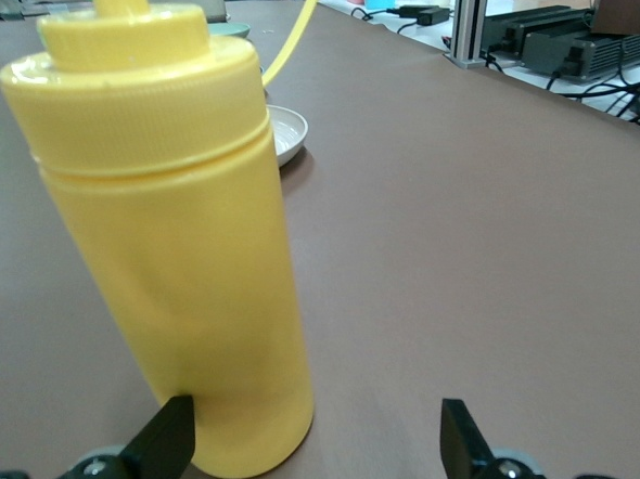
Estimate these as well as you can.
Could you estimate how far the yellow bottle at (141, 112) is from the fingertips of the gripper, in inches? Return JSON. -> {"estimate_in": 4.8}
